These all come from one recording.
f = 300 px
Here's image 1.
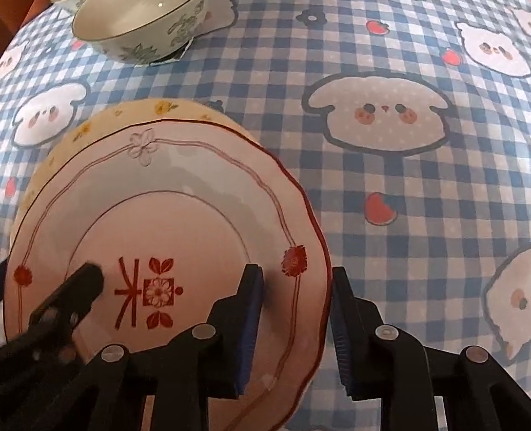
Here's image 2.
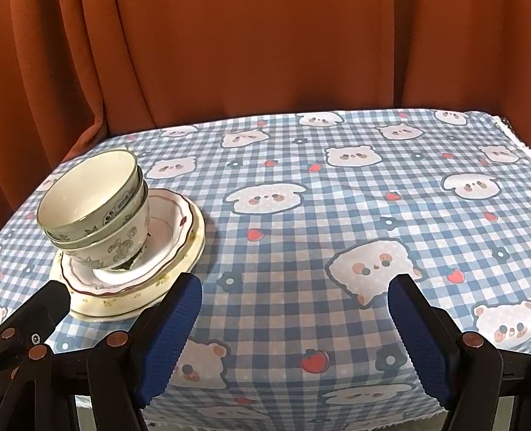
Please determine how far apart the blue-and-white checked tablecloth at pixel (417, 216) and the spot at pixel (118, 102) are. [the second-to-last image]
They're about 25.5 cm apart.
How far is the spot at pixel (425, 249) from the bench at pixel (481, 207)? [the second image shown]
Straight line: 14.4 cm.
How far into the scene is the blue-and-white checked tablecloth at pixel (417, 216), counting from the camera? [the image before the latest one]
I'd estimate 18.1 cm.
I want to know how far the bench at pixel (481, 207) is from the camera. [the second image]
That's 35.9 cm.
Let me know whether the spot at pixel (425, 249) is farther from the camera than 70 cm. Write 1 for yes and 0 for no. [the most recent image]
0
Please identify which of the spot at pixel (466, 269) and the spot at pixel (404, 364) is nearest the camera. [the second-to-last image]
It's the spot at pixel (404, 364).
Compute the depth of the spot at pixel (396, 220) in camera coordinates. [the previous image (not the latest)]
It's about 18.2 cm away.
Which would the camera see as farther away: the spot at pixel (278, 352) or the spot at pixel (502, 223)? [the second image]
It's the spot at pixel (502, 223).
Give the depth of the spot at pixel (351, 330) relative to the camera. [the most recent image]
About 25.6 cm.
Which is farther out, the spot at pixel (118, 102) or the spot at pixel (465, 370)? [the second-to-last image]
I'd go with the spot at pixel (118, 102).
